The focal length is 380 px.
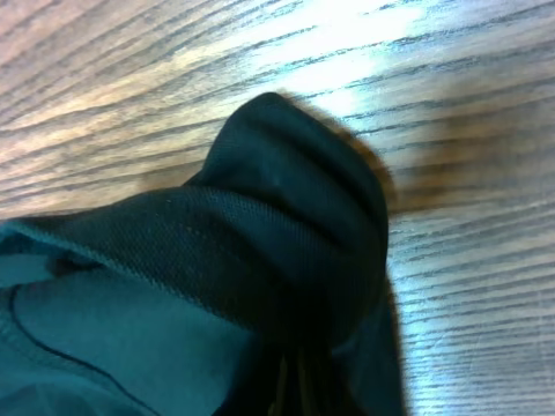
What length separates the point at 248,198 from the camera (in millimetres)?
97

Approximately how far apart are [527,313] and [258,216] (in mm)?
89

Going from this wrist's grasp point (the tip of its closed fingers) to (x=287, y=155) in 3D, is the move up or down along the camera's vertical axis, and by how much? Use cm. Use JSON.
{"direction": "up", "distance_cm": 4.9}

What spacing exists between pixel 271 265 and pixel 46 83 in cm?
11.0

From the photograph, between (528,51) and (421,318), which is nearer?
(528,51)

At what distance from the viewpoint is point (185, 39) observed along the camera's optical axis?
117mm

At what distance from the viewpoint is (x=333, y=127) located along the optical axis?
112 millimetres

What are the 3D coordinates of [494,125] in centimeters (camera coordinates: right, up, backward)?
(5.9, 2.2, -9.9)

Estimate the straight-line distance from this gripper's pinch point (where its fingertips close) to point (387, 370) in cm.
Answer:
5.5

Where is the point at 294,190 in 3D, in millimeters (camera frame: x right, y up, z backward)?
(5, 5, -101)

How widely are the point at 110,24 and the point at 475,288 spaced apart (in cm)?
14.4

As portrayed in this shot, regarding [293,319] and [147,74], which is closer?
[293,319]

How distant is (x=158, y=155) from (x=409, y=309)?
0.101 meters

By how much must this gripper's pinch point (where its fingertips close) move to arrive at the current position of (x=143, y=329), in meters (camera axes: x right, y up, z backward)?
(-0.039, 0.002, -0.007)

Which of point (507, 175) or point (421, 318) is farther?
point (421, 318)

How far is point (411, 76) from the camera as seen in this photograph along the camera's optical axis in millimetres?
101

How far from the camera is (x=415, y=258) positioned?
0.383ft

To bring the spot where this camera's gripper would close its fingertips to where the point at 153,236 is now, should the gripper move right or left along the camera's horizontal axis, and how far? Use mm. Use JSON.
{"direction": "left", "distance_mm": 33}

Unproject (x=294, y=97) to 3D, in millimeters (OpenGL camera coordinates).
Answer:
(5, 33, -113)

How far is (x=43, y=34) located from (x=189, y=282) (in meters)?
0.109

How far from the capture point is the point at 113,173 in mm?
142

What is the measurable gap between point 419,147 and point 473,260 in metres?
0.039

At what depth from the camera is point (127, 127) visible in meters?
0.134

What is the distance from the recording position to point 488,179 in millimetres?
103

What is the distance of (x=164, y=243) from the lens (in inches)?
3.58
